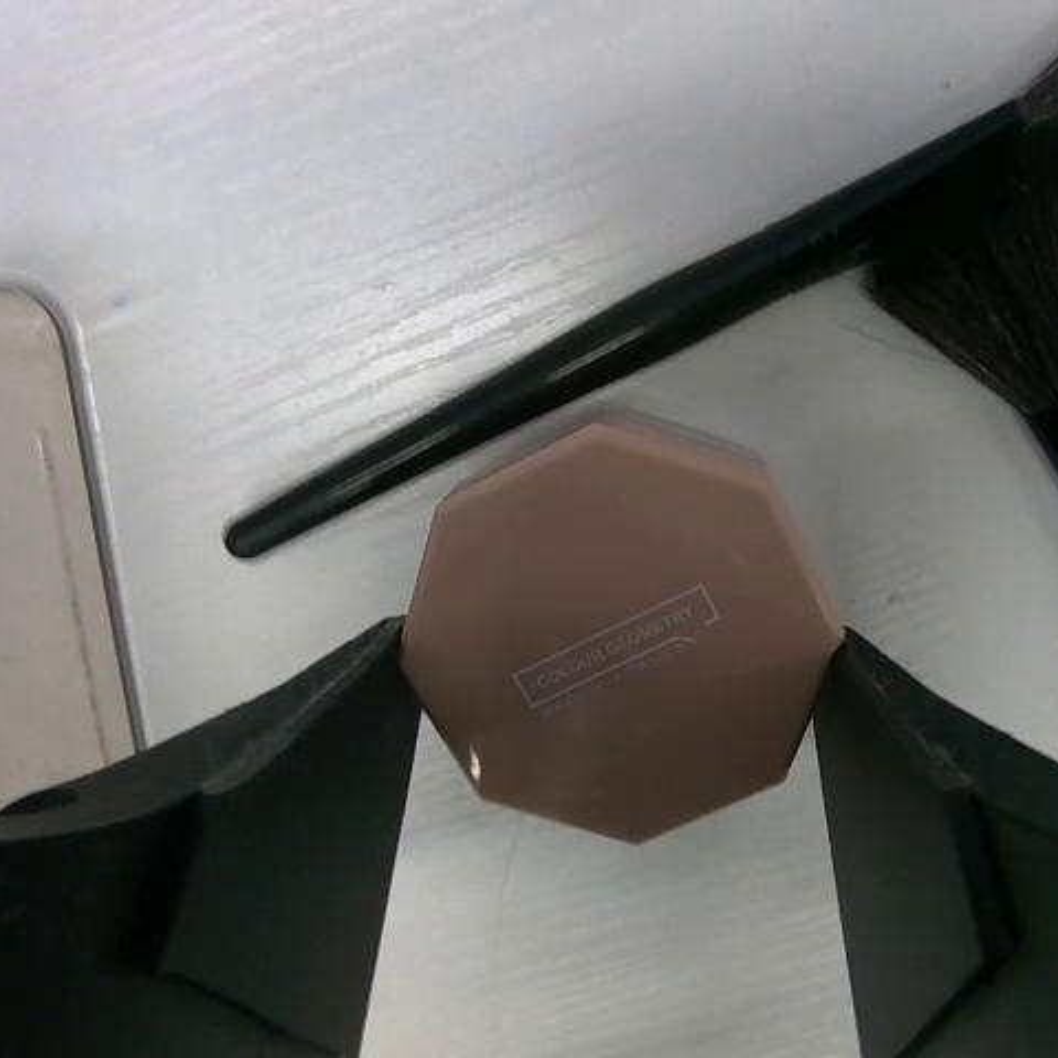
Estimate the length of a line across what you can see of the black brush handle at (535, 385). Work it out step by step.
True size ≈ 12.4 cm
Opposite edges: (226, 544), (893, 203)
Size in the image = √((893 - 226)² + (544 - 203)²) = 749 px
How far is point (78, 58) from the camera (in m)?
0.133
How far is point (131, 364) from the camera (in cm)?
14.6
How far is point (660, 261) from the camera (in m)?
0.139
